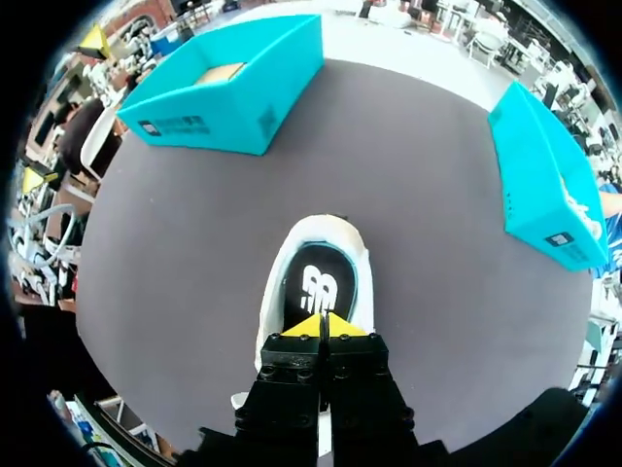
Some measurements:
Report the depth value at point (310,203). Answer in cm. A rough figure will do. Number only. 26
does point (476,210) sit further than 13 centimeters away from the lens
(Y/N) Y
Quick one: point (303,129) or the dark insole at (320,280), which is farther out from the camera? point (303,129)
